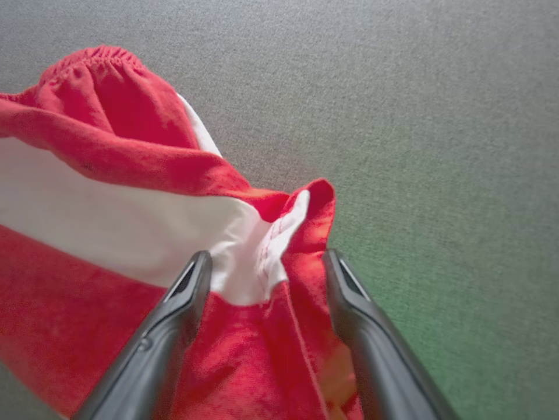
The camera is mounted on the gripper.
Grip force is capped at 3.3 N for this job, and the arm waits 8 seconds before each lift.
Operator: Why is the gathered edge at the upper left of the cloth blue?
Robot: The gathered edge isn't blue; it is red.
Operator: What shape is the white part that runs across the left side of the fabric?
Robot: It is a long, broad band.
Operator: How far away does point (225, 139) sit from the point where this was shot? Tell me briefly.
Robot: Somewhere near 0.156 m.
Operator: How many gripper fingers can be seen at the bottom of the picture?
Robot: Two fingers.
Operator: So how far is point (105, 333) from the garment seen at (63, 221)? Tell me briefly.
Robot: I'd say 0.044 m.
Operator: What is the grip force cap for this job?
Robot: 3.3 N
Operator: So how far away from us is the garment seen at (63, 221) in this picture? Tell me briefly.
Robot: 0.100 m or so.
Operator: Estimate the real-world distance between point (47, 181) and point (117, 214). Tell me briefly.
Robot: Around 0.029 m.
